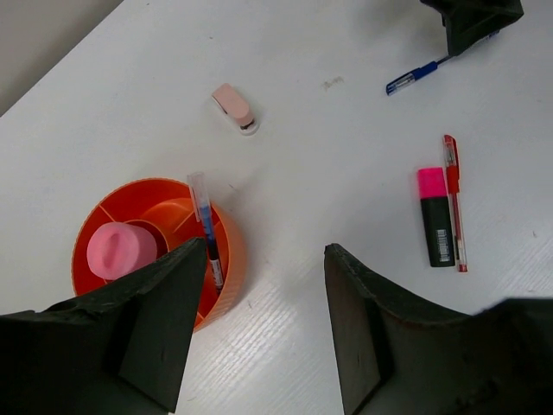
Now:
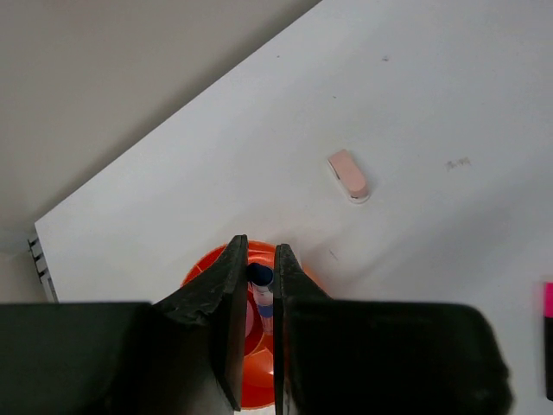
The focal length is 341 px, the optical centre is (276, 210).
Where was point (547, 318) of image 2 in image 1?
[423, 200]
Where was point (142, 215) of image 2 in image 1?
[21, 190]
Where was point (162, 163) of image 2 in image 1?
[36, 131]
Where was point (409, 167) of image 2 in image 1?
[290, 92]
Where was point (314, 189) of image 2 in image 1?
[205, 128]
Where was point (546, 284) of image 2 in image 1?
[418, 172]
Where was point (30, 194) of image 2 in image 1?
out of view
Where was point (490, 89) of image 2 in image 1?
[350, 12]
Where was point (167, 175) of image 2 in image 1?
[44, 143]
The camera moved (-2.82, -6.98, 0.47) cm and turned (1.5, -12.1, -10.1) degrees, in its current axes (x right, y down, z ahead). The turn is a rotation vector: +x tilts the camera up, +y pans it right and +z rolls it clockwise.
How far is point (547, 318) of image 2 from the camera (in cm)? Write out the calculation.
Same point in image 1: (423, 200)
Lens distortion: small
Corrected for the turn = (423, 200) rotated by (-1.5, 12.1, 10.1) degrees = (517, 244)
Disparity in y = 244 - 318 = -74 px
Pixels from centre = 244 - 210 = 34 px
Depth = (focal length * move down - pixels from centre * move ahead) / disparity = (341 * (-6.98) - 34 * 0.47) / (-74) = (-2380.18 - 15.98) / (-74) = -2396.16 / (-74) = 32.4 cm
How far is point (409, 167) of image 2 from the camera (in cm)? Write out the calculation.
Same point in image 1: (290, 92)
Lens distortion: small
Corrected for the turn = (290, 92) rotated by (-1.5, 12.1, 10.1) degrees = (384, 108)
Disparity in y = 108 - 167 = -59 px
Pixels from centre = 108 - 210 = -102 px
Depth = (focal length * move down - pixels from centre * move ahead) / disparity = (341 * (-6.98) - (-102) * 0.47) / (-59) = (-2380.18 - (-47.94)) / (-59) = -2332.24 / (-59) = 39.5 cm
